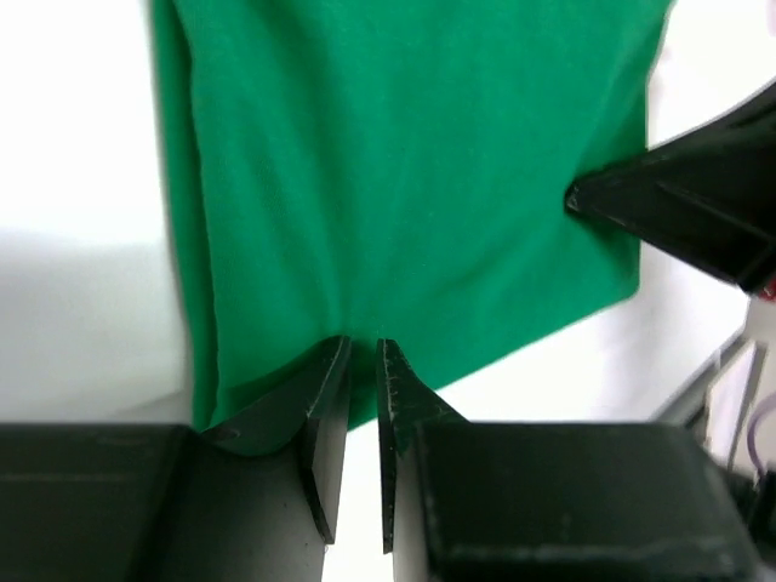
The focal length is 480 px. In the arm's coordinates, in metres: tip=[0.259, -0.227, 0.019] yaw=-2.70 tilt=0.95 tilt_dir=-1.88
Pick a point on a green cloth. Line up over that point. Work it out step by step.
Green cloth: pixel (372, 157)
Where the gripper would land: (345, 342)
Gap right in the image: about 0.008 m
Gap up in the image: about 0.059 m
Image right, in the arm's axes = (cos(yaw), sin(yaw)) = (cos(-2.70), sin(-2.70)) = (-0.904, -0.427)
Image up, in the arm's axes = (-sin(yaw), cos(yaw)) = (0.427, -0.904)
Move = gap right * image right + gap up * image up = 0.008 * (-0.904, -0.427) + 0.059 * (0.427, -0.904) = (0.018, -0.057) m
New position = tip + move = (0.259, -0.227) + (0.018, -0.057) = (0.277, -0.284) m
Distance to move = sqrt(0.018^2 + (-0.057)^2) = 0.060 m
Lined up already (within 0.02 m)? 0.060 >= 0.02, so no
